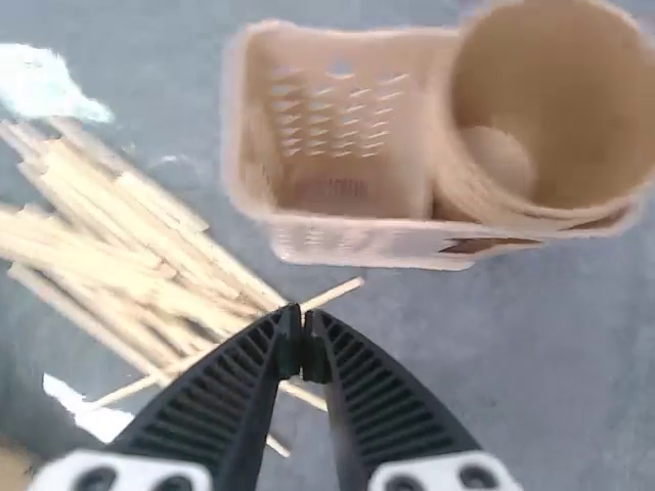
What is the distance between the camera and the spot at pixel <564, 297>?
0.327 m

Range to the chopsticks @ <124, 235>?
0.314 m

which of the spot at pixel <106, 108> and the spot at pixel <272, 105> does the camera see from farther away
the spot at pixel <106, 108>

